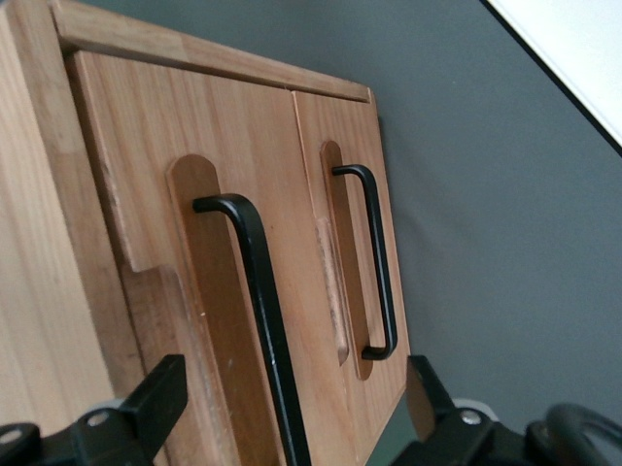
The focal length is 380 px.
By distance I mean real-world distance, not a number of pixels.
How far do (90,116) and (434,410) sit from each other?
0.516 feet

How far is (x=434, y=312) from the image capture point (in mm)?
436

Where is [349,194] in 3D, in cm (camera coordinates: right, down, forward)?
(3.0, -3.4, 32.9)

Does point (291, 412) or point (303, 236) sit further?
point (303, 236)

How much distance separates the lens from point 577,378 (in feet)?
1.209

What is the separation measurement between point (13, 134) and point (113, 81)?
0.138 ft

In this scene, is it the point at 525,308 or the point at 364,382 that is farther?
the point at 525,308

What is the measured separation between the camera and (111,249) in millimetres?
147

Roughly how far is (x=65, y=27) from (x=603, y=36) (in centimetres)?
36.9

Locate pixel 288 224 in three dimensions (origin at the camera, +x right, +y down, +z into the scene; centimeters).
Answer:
(-1.8, -0.6, 24.8)

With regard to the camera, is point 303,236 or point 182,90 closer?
point 182,90

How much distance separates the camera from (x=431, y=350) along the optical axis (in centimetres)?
44.9

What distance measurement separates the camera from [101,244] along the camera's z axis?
0.470 feet

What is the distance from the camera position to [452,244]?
40.6 cm

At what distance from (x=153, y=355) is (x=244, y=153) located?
11.7 cm

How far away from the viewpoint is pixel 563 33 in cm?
30.9

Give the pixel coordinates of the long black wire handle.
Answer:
(264, 304)

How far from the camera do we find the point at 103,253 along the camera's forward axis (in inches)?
5.64
